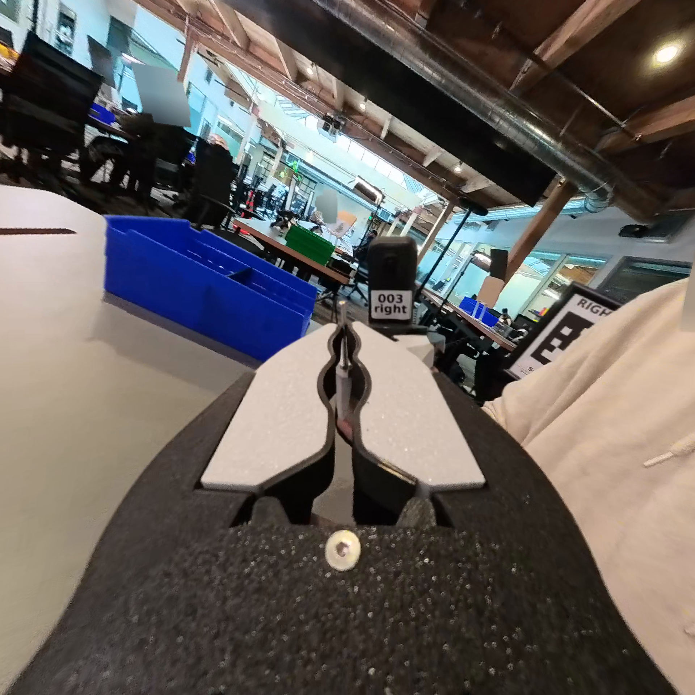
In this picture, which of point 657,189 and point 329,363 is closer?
point 329,363

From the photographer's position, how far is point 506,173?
392.7cm

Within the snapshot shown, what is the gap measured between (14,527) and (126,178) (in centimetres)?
460.0

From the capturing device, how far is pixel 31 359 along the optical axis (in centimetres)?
26.6

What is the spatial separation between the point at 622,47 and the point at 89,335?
4206mm

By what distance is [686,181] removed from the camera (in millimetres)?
3312

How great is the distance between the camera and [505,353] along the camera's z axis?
2.122 m

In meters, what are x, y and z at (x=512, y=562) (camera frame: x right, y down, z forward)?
(0.027, 0.035, 0.048)

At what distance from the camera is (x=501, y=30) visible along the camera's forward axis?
8.769 ft

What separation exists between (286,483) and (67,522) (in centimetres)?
21.5

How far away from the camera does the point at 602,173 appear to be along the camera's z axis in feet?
10.890

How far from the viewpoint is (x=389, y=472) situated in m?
0.066

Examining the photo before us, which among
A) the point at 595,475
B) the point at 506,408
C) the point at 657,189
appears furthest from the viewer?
the point at 657,189

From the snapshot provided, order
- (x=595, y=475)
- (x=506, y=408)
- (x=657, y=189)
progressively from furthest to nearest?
(x=657, y=189) → (x=506, y=408) → (x=595, y=475)

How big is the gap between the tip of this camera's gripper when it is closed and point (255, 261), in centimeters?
50.7

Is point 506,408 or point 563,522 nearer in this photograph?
point 563,522

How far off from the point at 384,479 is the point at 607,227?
5.787 metres

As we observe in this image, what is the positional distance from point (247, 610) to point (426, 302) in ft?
12.940

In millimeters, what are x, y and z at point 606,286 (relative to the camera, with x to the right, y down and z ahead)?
(3528, -827, 3977)

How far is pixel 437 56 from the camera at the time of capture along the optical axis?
2895 mm

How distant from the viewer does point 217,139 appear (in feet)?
14.554

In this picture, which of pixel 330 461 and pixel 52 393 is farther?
pixel 52 393

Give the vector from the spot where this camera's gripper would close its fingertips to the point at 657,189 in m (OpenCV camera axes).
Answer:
(3.750, -1.899, 3.387)

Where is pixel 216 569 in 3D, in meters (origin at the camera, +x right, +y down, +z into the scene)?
(-0.021, 0.036, 0.047)

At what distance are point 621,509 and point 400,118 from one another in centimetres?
478.3

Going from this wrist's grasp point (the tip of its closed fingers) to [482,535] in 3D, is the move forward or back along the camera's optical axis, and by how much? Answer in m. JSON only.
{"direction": "back", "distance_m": 0.089}

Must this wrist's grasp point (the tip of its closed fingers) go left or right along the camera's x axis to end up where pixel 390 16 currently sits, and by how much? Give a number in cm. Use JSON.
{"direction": "right", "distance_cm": 41.2}
